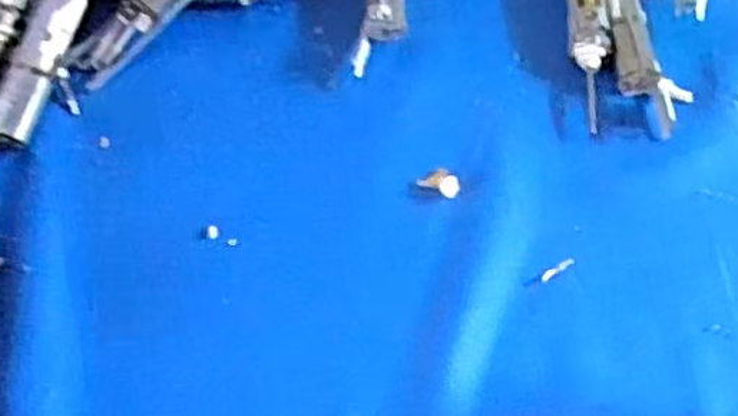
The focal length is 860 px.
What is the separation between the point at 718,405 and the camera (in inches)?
12.85

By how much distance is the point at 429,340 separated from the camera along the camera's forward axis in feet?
1.16

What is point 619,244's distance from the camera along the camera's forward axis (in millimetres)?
371

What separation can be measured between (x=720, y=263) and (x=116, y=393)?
26.0 centimetres

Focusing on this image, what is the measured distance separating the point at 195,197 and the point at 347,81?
0.310 feet

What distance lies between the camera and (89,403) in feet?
1.15

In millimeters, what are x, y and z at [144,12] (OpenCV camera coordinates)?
(-106, -92, 438)

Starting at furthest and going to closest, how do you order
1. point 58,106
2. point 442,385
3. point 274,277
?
point 58,106 > point 274,277 > point 442,385

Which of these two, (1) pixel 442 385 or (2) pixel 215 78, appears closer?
(1) pixel 442 385

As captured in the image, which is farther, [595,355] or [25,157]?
[25,157]

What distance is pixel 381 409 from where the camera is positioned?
34.1 cm

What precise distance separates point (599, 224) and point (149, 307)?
0.652 feet

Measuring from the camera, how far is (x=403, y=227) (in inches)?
15.17

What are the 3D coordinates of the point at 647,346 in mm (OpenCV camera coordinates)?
(116, 57, 344)

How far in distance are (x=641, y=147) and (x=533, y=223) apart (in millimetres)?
68

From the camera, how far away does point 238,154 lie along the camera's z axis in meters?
0.42

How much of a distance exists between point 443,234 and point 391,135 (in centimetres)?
6.1

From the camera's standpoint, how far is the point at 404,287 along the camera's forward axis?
0.37 m

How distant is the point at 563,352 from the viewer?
346mm

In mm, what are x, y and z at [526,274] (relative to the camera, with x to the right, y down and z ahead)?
(68, 29, 365)

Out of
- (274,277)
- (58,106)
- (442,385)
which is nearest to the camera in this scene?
(442,385)

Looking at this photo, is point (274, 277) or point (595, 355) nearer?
point (595, 355)

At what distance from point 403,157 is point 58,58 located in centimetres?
16.9
